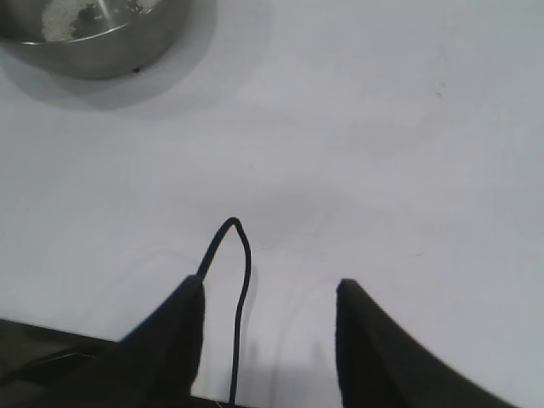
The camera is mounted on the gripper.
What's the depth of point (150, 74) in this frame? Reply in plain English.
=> It's about 34.7 cm away.
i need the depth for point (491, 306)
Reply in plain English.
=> About 27.9 cm from the camera.
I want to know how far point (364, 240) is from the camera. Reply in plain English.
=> The depth is 29.5 cm.
